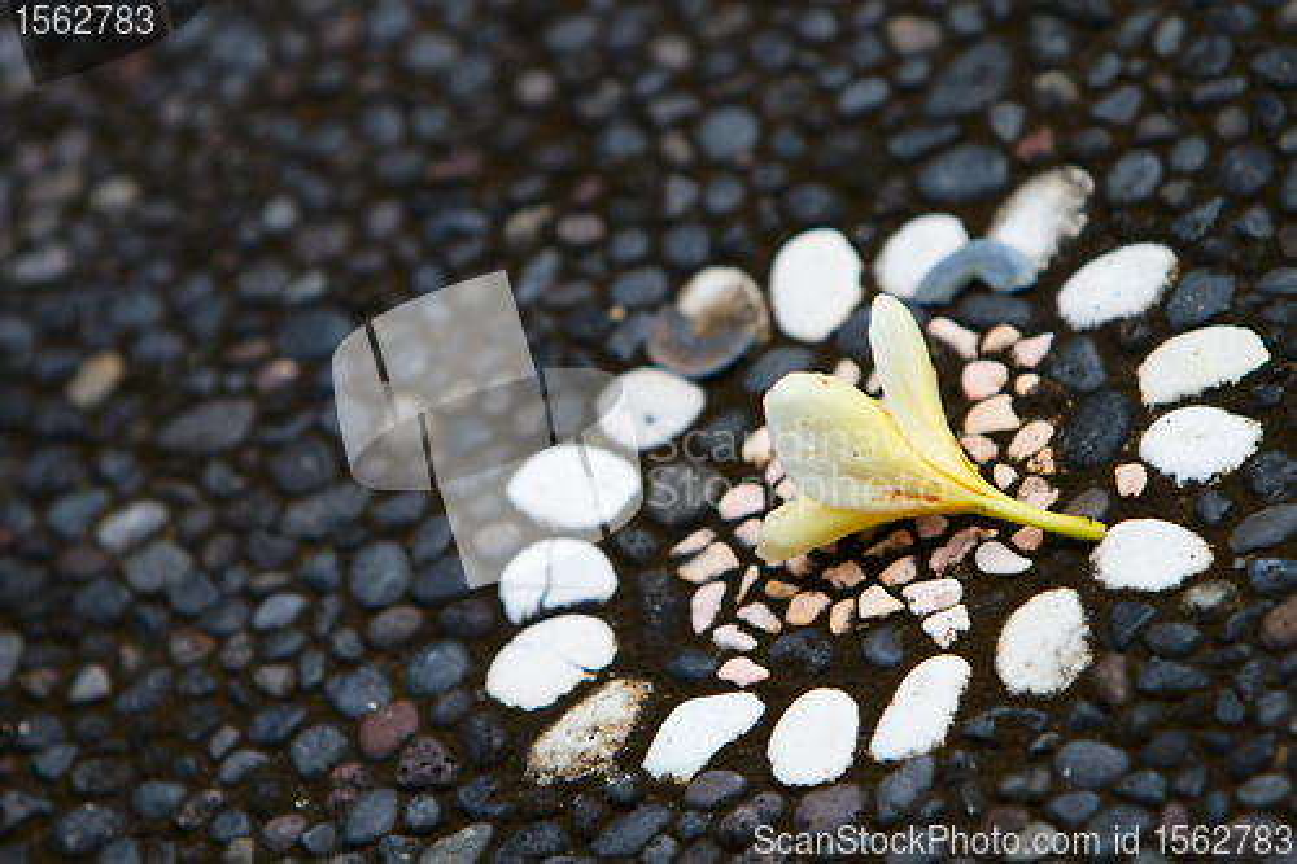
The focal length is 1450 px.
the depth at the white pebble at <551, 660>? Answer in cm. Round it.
about 31 centimetres
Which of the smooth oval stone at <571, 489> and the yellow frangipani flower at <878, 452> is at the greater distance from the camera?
the smooth oval stone
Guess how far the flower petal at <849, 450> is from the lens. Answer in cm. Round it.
about 27 centimetres
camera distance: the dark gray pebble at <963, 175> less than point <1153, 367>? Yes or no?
no
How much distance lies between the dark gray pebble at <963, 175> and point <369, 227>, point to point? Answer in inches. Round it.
about 6 inches
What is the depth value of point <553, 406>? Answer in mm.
about 348 millimetres
